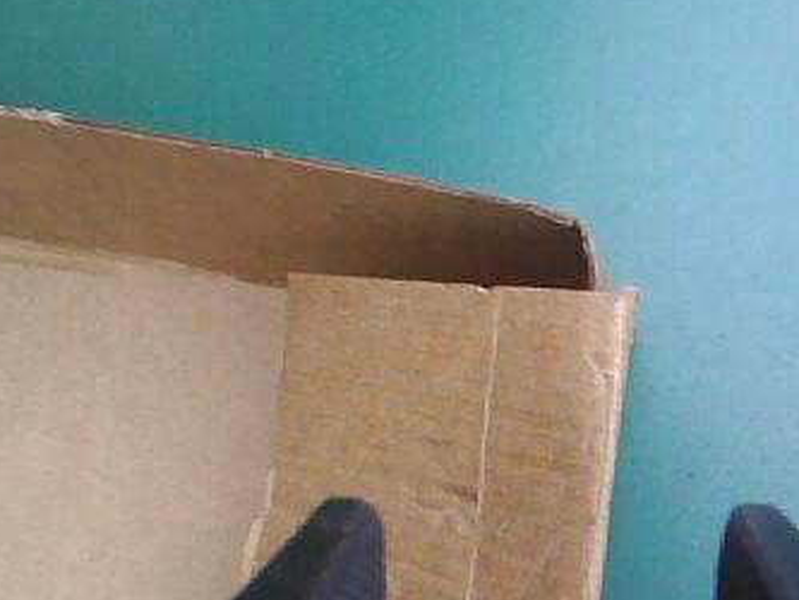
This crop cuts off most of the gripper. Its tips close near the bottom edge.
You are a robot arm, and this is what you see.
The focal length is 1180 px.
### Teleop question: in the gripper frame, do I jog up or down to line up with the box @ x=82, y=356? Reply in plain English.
For pointing at the box @ x=82, y=356, the required vertical shift in the gripper's frame is down.

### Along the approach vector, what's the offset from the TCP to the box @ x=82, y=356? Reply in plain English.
To be level with the box @ x=82, y=356, the gripper must still advance 21.1 cm.

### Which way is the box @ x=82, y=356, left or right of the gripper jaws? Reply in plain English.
Relative to the gripper, the box @ x=82, y=356 is on the left.

